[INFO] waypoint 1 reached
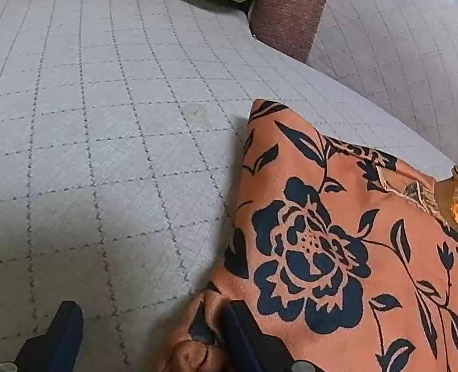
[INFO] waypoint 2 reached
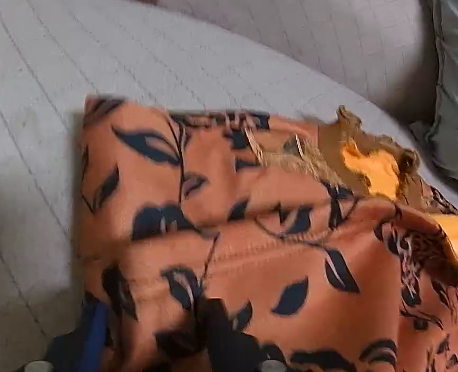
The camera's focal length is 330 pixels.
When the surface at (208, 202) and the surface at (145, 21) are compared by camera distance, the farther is the surface at (145, 21).
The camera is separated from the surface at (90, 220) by 133mm.
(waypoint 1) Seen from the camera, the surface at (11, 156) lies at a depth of 150mm.
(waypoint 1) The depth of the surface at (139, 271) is 132mm.
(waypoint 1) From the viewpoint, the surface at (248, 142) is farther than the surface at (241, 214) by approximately 43mm.
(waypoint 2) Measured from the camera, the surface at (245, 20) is 378mm away.
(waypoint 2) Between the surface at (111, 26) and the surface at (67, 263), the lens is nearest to the surface at (67, 263).
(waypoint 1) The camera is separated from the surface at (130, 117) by 201mm.
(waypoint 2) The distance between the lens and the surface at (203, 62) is 289mm.
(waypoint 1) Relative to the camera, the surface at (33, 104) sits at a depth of 184mm.
